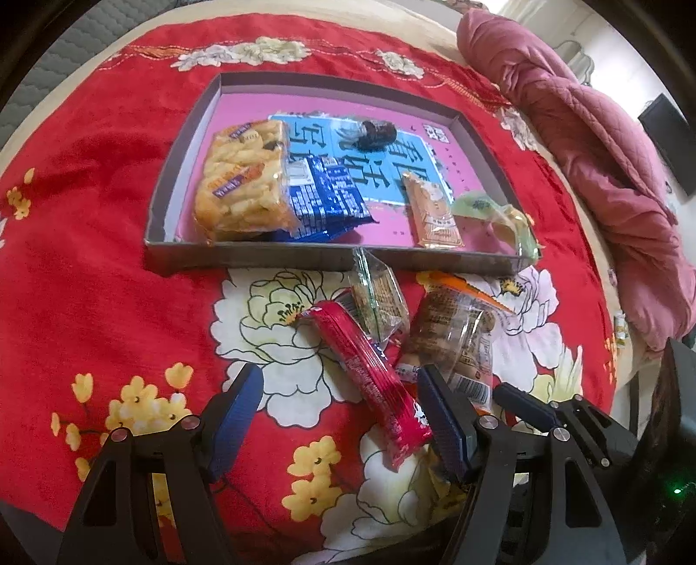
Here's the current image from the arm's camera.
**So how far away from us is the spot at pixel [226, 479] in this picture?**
around 10.4 centimetres

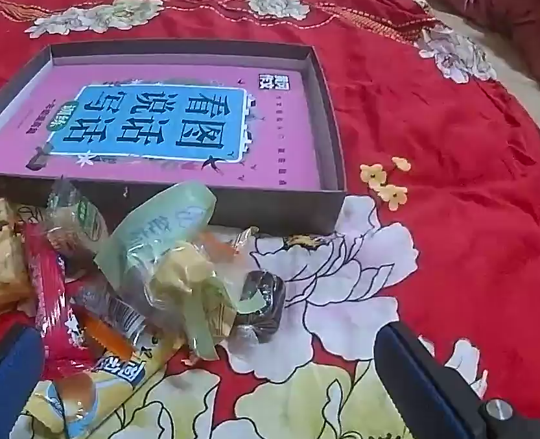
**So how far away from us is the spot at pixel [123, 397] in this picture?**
around 16.4 centimetres

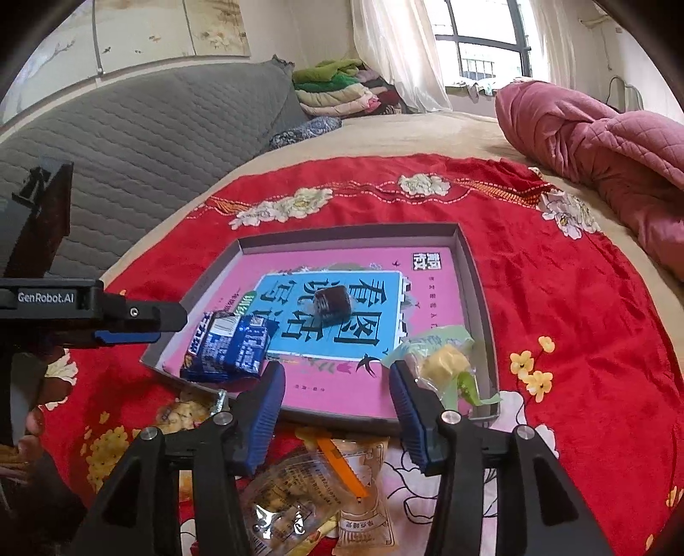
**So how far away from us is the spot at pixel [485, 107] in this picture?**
around 177.9 centimetres

